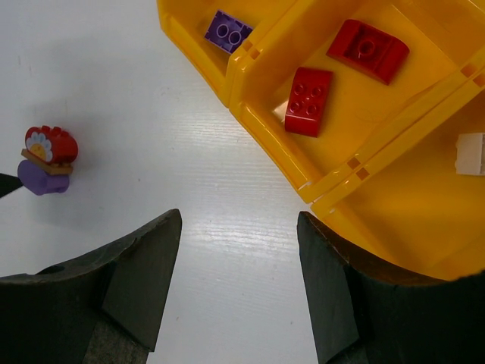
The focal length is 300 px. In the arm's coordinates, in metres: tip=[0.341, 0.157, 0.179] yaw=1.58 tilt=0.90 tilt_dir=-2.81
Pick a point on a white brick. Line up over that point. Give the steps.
White brick: pixel (471, 153)
Spot straight below the gripper: (298, 196)
Error right in the picture ≈ 0.130 m
Error up in the picture ≈ 0.035 m
Picture right, in the arm's axes = (cos(yaw), sin(yaw)) = (cos(1.58), sin(1.58)) = (-0.009, 1.000)
Picture up, in the arm's axes = (-sin(yaw), cos(yaw)) = (-1.000, -0.009)
Move = error right × picture right + error up × picture up = 0.130 × (-0.009, 1.000) + 0.035 × (-1.000, -0.009) = (-0.036, 0.130) m
New position = tip + move = (0.341, 0.157) + (-0.036, 0.130) = (0.305, 0.287) m
Length of the move = √((-0.036)² + 0.130²) = 0.135 m
Lined up to begin with (within 0.02 m)? 0.135 ≥ 0.02, so no
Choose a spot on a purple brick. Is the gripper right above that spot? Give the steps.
Purple brick: pixel (229, 30)
Spot straight below the gripper: (298, 196)
Error right in the picture ≈ -0.070 m
Error up in the picture ≈ 0.160 m
Picture right, in the arm's axes = (cos(yaw), sin(yaw)) = (cos(1.58), sin(1.58)) = (-0.009, 1.000)
Picture up, in the arm's axes = (-sin(yaw), cos(yaw)) = (-1.000, -0.009)
Move = error right × picture right + error up × picture up = -0.070 × (-0.009, 1.000) + 0.160 × (-1.000, -0.009) = (-0.159, -0.071) m
New position = tip + move = (0.341, 0.157) + (-0.159, -0.071) = (0.182, 0.086) m
Length of the move = √((-0.159)² + (-0.071)²) = 0.174 m
Lined up (within 0.02 m)? 0.174 ≥ 0.02, so no
